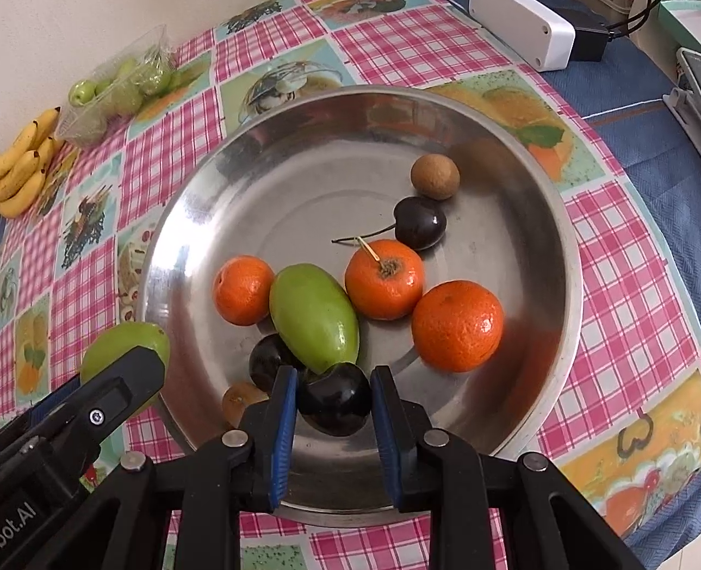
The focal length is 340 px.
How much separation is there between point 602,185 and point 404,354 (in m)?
0.16

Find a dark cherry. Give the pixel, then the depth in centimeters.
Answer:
(333, 397), 10.8 centimeters

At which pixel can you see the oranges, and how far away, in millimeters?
(457,325), 122 millimeters

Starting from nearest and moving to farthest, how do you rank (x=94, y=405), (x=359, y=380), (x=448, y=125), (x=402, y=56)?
(x=94, y=405)
(x=359, y=380)
(x=448, y=125)
(x=402, y=56)

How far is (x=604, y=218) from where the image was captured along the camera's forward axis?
149 mm

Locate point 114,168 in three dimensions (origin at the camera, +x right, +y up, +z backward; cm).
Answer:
(-24.8, 12.6, -27.4)

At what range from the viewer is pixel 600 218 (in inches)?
5.91

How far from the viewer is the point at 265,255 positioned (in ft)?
0.63

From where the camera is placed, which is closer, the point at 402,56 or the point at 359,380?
the point at 359,380

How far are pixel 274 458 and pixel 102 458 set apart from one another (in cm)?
21.3

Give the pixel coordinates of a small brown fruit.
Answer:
[240, 397]

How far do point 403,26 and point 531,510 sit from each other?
1.124 ft

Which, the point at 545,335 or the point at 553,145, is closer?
the point at 545,335

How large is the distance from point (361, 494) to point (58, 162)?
594 millimetres

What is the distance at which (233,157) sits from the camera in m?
0.19

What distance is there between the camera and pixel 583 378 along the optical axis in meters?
0.13

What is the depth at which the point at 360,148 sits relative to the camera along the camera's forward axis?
19.5cm

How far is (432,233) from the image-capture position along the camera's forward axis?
157 mm

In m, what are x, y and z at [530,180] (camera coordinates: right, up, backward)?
(0.086, 0.049, -0.137)

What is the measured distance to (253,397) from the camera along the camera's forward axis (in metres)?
0.15
